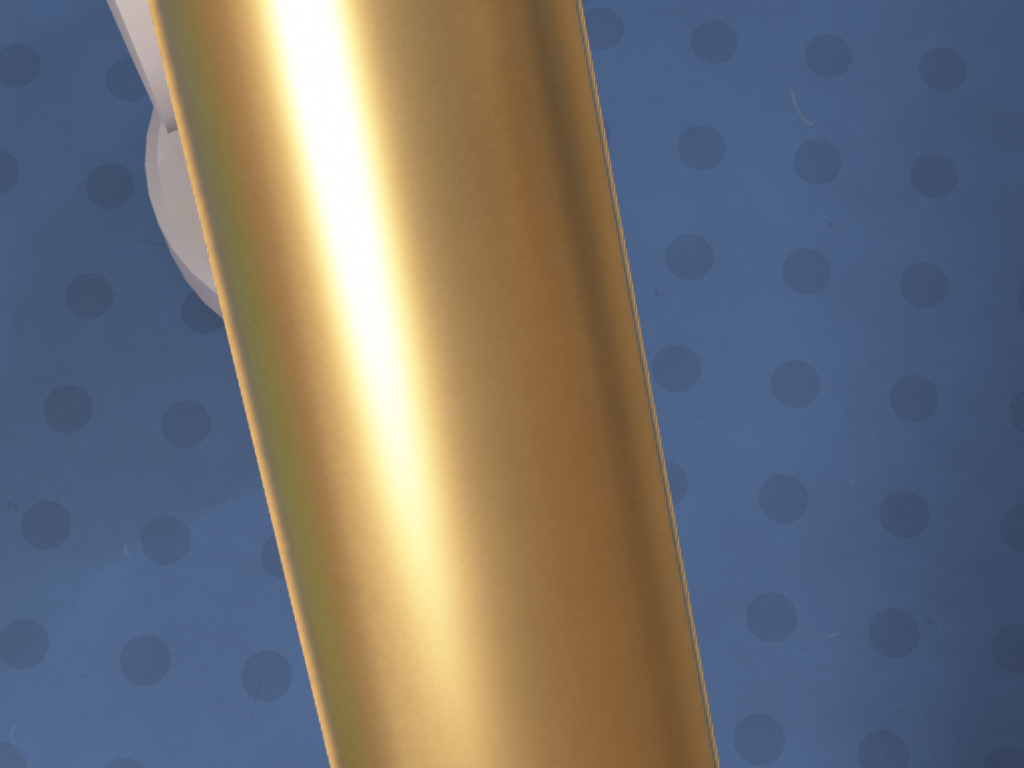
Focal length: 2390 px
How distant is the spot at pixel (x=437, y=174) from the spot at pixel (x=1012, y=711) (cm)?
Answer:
39.9 cm
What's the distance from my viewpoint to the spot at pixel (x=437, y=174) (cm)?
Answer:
32.8 cm
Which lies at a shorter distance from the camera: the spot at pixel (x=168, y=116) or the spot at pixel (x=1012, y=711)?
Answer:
The spot at pixel (x=168, y=116)
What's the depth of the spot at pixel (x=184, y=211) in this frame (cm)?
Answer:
68.1 cm
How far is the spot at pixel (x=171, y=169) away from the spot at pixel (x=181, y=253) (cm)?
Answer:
2.5 cm
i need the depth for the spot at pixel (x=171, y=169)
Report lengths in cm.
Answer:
68.4 cm
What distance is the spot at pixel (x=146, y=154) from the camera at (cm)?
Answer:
69.0 cm
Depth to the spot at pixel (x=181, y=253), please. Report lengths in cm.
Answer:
68.0 cm
